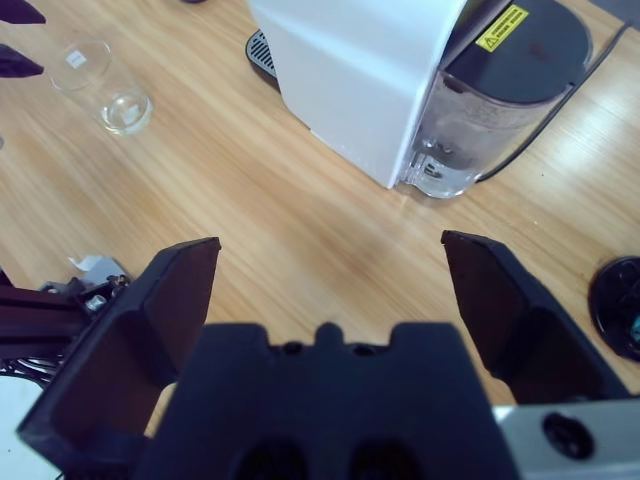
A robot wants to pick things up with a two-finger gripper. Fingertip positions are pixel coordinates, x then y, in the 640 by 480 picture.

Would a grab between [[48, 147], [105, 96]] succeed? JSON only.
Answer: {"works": false, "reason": "finger_hits_object"}

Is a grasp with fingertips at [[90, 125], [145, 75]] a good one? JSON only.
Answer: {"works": false, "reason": "slips"}

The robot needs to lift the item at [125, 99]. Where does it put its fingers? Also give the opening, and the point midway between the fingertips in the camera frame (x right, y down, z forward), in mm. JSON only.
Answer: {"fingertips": [[70, 108], [128, 61]], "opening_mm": 90, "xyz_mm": [-278, -206, 353]}

